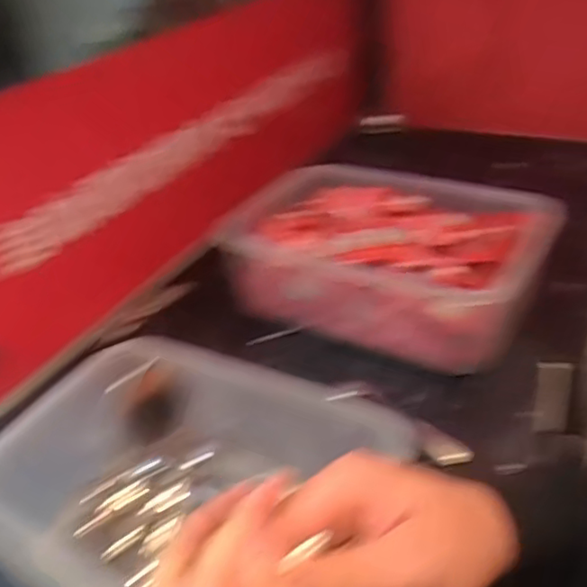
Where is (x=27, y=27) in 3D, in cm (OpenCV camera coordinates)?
(-68.7, -68.7, 161.8)

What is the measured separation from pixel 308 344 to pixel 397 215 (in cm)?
20.7

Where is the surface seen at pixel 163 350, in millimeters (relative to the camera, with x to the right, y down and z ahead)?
(-123, 54, 594)

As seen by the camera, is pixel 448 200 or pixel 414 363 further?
pixel 448 200

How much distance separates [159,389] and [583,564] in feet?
1.21

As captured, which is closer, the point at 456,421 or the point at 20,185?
the point at 456,421

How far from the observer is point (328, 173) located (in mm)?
895

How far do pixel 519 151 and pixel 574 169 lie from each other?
0.34 m

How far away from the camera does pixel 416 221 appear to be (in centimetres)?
78.0

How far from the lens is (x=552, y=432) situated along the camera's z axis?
24.06 inches

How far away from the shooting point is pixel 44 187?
1759 millimetres

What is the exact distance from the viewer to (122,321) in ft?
2.65

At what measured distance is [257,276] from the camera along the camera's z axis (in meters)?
0.74

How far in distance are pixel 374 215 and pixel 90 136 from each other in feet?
3.65

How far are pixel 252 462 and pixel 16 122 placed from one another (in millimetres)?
1354

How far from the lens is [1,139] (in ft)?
5.38

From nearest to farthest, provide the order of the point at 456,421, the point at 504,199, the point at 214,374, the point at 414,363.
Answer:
the point at 214,374, the point at 456,421, the point at 414,363, the point at 504,199

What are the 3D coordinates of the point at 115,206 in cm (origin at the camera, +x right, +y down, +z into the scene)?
(-23.1, -11.3, 81.3)

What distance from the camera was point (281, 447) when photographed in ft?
1.93

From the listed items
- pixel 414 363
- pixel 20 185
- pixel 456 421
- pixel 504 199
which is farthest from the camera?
pixel 20 185

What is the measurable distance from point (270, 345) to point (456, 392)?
221mm

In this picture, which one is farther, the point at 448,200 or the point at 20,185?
the point at 20,185

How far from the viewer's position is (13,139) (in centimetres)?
162.7
